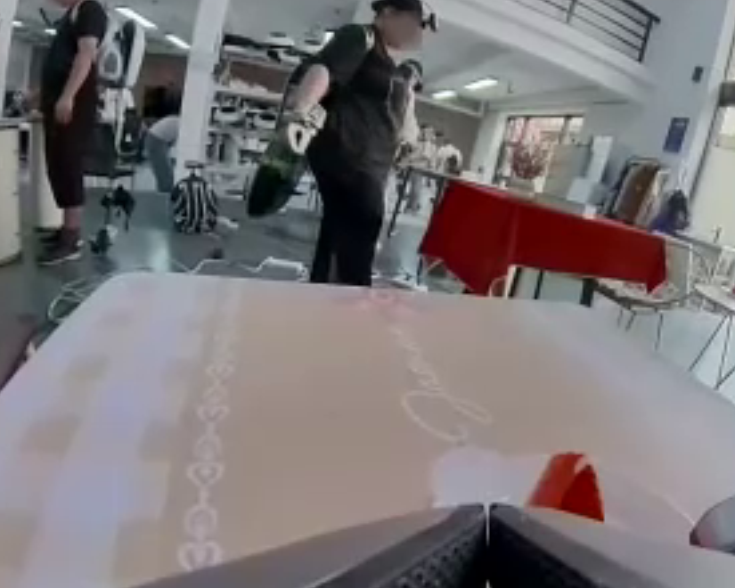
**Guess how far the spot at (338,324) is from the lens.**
About 39.0 centimetres.

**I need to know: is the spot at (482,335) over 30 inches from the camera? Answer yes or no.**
No.

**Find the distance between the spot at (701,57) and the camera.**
About 335.5 centimetres.

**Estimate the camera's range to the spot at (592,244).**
About 124.3 centimetres.

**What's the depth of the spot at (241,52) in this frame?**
About 395.8 centimetres.

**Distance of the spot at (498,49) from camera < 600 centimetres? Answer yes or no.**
Yes.

